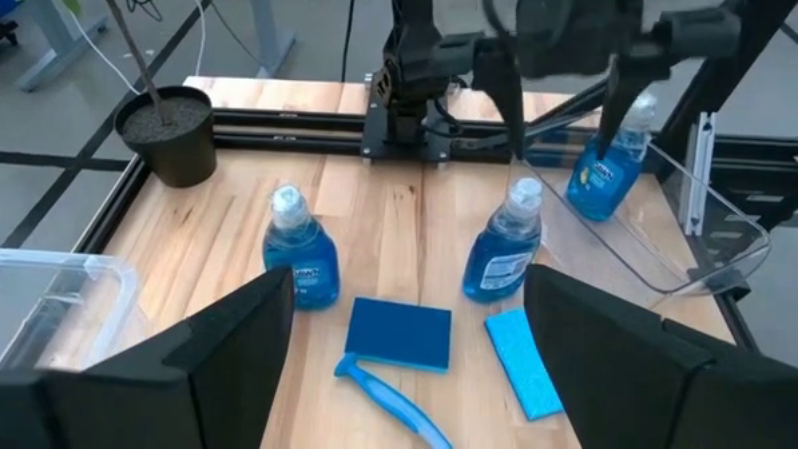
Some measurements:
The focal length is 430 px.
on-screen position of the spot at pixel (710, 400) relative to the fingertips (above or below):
below
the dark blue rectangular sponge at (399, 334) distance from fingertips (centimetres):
35.2
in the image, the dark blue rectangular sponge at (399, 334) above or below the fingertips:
below
